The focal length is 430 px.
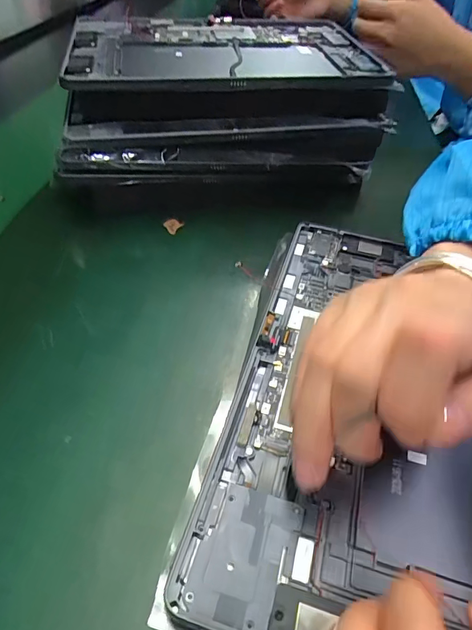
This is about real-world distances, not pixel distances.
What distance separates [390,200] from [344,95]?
26.8 centimetres

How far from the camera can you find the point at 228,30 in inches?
15.98

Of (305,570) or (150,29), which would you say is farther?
(150,29)

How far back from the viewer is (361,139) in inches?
13.38

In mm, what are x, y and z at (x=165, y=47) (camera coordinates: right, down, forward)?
(-60, -229, 367)

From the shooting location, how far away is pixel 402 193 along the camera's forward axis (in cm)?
56.7

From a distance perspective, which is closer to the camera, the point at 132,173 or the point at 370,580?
the point at 370,580

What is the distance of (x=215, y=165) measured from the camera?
0.343 m

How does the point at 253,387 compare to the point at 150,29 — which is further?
the point at 150,29

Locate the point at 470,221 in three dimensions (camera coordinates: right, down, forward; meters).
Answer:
(0.119, -0.048, 0.217)

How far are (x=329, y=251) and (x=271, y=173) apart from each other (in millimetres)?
100

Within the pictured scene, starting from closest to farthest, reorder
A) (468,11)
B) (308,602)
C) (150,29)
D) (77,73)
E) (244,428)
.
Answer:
1. (308,602)
2. (244,428)
3. (77,73)
4. (150,29)
5. (468,11)

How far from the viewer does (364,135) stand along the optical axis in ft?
1.109

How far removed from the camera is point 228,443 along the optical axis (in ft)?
0.621

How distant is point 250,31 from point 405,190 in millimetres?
284

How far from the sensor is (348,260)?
0.965ft

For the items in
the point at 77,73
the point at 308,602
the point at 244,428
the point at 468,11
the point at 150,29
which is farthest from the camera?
the point at 468,11

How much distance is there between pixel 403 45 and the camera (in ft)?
1.614

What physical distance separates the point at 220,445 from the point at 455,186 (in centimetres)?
19.0

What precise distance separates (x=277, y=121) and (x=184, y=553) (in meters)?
0.293

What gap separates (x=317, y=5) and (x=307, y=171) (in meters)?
0.608

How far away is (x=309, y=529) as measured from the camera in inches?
6.60

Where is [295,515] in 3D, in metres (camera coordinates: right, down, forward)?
(0.023, 0.079, 0.169)
